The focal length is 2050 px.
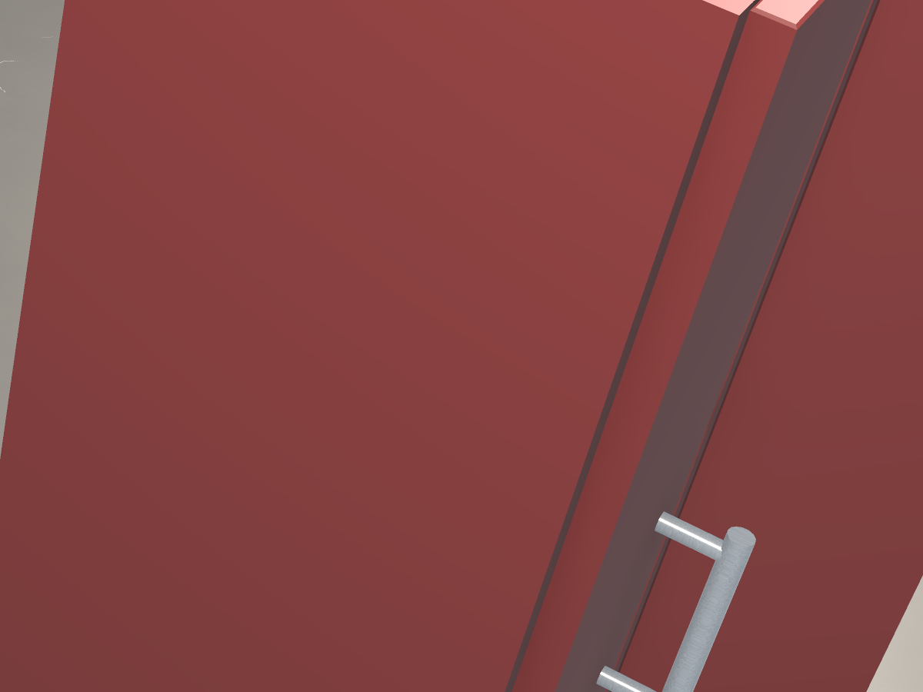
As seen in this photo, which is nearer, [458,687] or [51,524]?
[458,687]

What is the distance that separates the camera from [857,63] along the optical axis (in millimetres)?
809

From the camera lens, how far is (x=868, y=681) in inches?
39.13

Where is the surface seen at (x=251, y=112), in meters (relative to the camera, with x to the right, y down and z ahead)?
(-0.065, -0.072, 0.632)

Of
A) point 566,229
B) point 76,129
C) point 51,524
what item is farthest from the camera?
point 51,524

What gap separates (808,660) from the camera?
0.988 m

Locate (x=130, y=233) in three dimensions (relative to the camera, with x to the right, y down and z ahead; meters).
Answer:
(-0.109, -0.037, 0.674)

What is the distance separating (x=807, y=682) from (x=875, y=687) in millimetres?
228

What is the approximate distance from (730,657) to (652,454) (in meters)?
0.353

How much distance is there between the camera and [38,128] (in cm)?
149.6

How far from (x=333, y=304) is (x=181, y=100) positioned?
0.262 ft

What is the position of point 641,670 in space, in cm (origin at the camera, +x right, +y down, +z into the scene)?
(8.8, 15.8, 99.6)

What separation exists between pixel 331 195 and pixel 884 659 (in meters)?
0.707

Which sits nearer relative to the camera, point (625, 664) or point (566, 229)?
point (566, 229)

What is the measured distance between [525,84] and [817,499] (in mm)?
401

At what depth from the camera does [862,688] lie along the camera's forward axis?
3.270 ft

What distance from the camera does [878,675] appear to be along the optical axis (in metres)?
1.217

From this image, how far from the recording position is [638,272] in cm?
59.9

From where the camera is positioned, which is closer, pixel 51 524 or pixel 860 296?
pixel 51 524

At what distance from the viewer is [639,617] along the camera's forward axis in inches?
38.56

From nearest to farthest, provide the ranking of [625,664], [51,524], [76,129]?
1. [76,129]
2. [51,524]
3. [625,664]

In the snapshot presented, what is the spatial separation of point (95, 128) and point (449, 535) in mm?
175

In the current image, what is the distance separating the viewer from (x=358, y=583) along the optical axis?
70.0 cm
